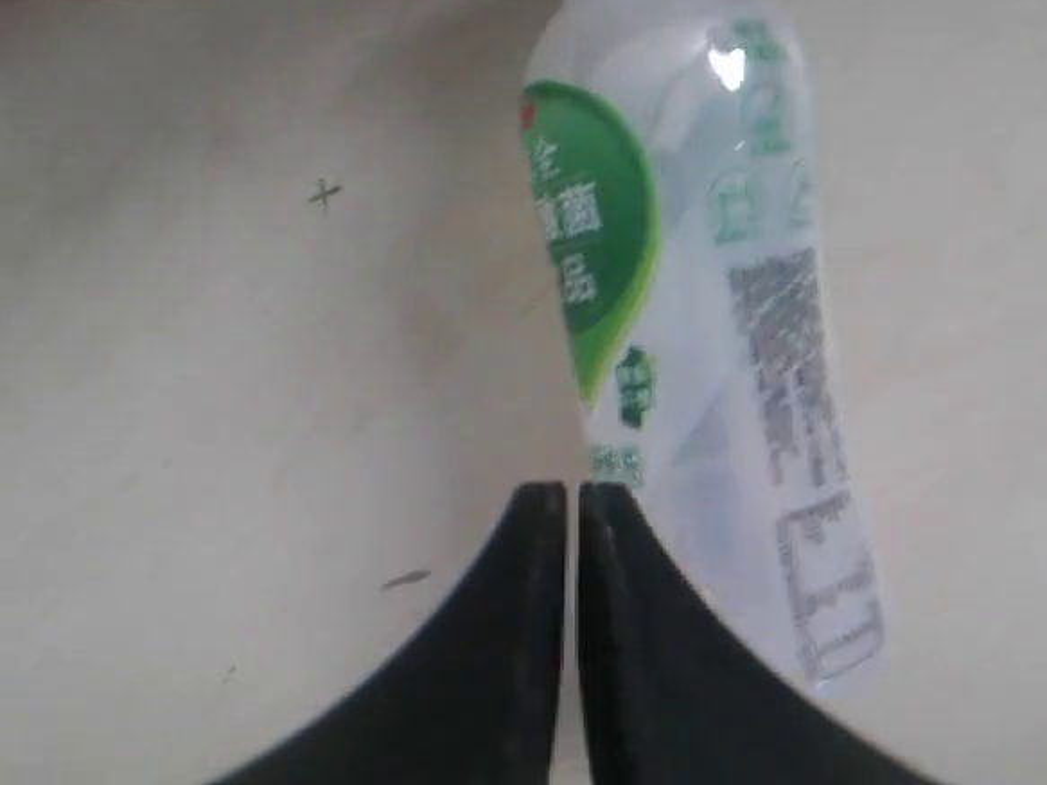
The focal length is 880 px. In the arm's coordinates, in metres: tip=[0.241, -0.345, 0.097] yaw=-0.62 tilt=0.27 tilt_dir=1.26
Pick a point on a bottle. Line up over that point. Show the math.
Bottle: pixel (668, 142)
Spot straight below the gripper: (604, 440)
Gap right in the image ~ 0.012 m
Gap up in the image ~ 0.059 m
Image right, in the arm's axes = (cos(yaw), sin(yaw)) = (cos(-0.62), sin(-0.62)) = (0.814, -0.581)
Image up, in the arm's axes = (-sin(yaw), cos(yaw)) = (0.581, 0.814)
Move = gap right * image right + gap up * image up = 0.012 * (0.814, -0.581) + 0.059 * (0.581, 0.814) = (0.044, 0.041) m
Goal = tip + move = (0.241, -0.345) + (0.044, 0.041) = (0.285, -0.304) m
Length of the move = sqrt(0.044**2 + 0.041**2) = 0.060 m
Lined up before moving (within 0.02 m)? 0.060 >= 0.02, so no
